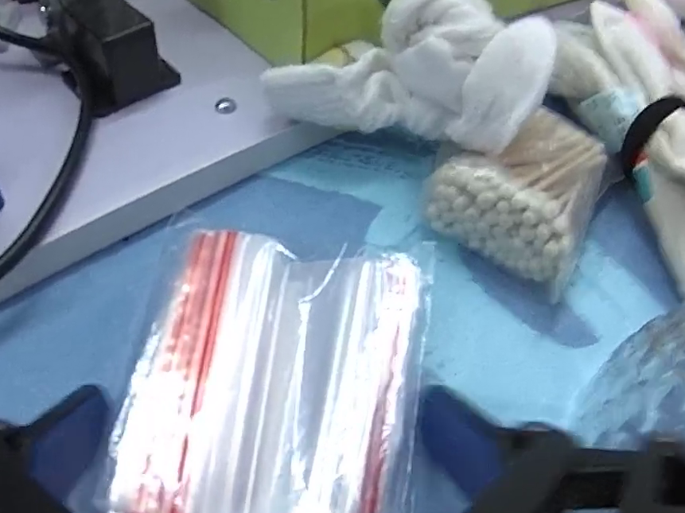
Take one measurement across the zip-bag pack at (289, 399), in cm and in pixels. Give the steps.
Physical span ≈ 7.1 cm
Edges: (130, 377), (413, 417)
Span in pixels = √((413 - 130)² + (417 - 377)²) = 286 px
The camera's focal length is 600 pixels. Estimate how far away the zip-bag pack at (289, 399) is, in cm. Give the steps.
Depth = focal length · physical span / span in pixels = 600 · 7.1 / 286 = 14.9 cm
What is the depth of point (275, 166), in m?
0.218
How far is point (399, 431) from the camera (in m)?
0.137
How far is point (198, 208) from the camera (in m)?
0.204
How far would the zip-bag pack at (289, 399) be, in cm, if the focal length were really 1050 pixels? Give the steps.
Depth = focal length · physical span / span in pixels = 1050 · 7.1 / 286 = 26.1 cm
